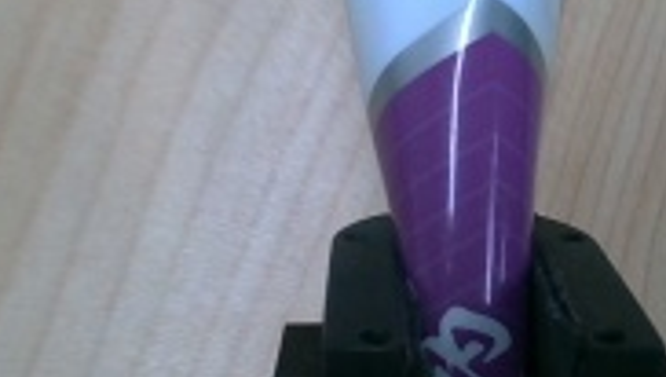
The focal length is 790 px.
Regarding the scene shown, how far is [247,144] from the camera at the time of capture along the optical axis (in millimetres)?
131

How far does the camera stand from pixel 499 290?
88 mm

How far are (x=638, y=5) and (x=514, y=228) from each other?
0.197 ft

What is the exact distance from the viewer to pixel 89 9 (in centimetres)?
13.5

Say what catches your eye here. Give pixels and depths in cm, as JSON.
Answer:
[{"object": "toothpaste tube", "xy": [459, 166], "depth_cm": 9.1}]

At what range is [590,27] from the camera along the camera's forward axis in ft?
0.426

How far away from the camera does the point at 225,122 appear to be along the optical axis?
0.432 ft

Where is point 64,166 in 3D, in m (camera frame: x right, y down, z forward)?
(-0.044, -0.003, 0.132)

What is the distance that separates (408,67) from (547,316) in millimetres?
33

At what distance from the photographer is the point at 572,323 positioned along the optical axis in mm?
77

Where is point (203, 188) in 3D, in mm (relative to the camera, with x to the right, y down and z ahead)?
(-21, 0, 131)

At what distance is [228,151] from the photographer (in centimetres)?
13.1

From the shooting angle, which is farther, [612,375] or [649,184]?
[649,184]

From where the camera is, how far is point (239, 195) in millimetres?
130

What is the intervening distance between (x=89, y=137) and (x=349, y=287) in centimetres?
6.5

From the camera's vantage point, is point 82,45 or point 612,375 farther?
point 82,45

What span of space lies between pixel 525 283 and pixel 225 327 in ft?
0.184

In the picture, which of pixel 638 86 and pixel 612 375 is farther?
pixel 638 86
